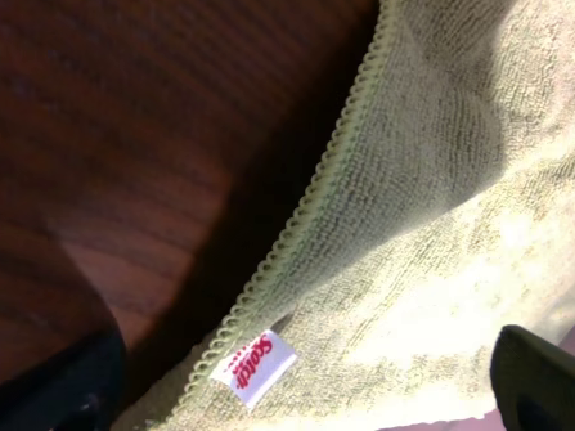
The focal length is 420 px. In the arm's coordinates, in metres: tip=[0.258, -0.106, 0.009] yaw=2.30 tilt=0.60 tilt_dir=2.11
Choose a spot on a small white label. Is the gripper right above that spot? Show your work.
Small white label: at (250, 371)
Going straight down, the gripper lands at: (243, 283)
Error right in the image ~ -0.006 m
Error up in the image ~ -0.019 m
Image right, in the arm's axes = (cos(yaw), sin(yaw)) = (cos(2.30), sin(2.30)) = (-0.666, 0.746)
Image up, in the arm's axes = (-sin(yaw), cos(yaw)) = (-0.746, -0.666)
Move = error right * image right + error up * image up = -0.006 * (-0.666, 0.746) + (-0.019) * (-0.746, -0.666) = (0.018, 0.008) m
Target = tip + move = (0.258, -0.106) + (0.018, 0.008) = (0.276, -0.098) m
Distance to move = sqrt(0.018**2 + 0.008**2) = 0.01970 m
Lined up (within 0.02 m)? 0.01970 < 0.02, so yes
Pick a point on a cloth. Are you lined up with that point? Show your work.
Cloth: at (513, 158)
Going straight down, the gripper lands at: (243, 283)
Error right in the image ~ 0.111 m
Error up in the image ~ 0.010 m
Image right, in the arm's axes = (cos(yaw), sin(yaw)) = (cos(2.30), sin(2.30)) = (-0.666, 0.746)
Image up, in the arm's axes = (-sin(yaw), cos(yaw)) = (-0.746, -0.666)
Move = error right * image right + error up * image up = 0.111 * (-0.666, 0.746) + 0.010 * (-0.746, -0.666) = (-0.081, 0.076) m
Target = tip + move = (0.258, -0.106) + (-0.081, 0.076) = (0.177, -0.030) m
Distance to move = sqrt((-0.081)**2 + 0.076**2) = 0.111 m
Lined up (within 0.02 m)? 0.111 >= 0.02, so no
